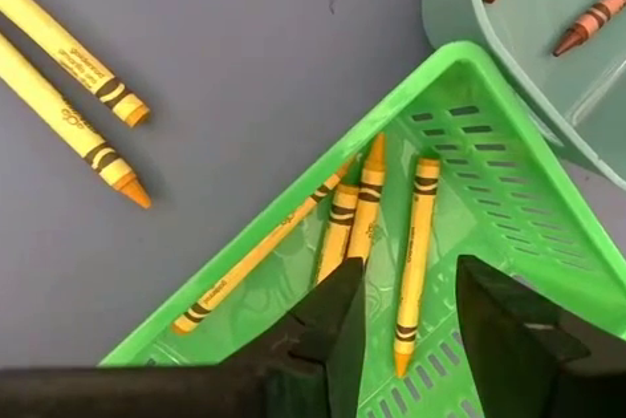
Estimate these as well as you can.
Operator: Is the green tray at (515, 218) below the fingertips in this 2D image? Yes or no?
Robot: No.
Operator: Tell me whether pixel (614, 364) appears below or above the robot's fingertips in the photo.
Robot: In the photo, pixel (614, 364) is below the robot's fingertips.
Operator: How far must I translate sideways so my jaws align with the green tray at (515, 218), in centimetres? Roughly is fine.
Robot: Just about 4 cm to the right.
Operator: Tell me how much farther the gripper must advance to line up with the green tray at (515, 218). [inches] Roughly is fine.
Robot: The green tray at (515, 218) is 2 in ahead.
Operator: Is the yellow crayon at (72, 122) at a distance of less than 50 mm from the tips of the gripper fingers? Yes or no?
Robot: no
